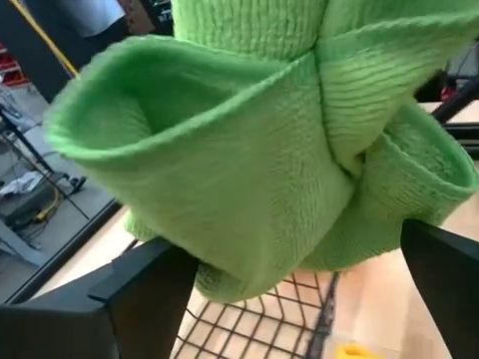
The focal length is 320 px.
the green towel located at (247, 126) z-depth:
3in
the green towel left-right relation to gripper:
Left
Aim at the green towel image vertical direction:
Up
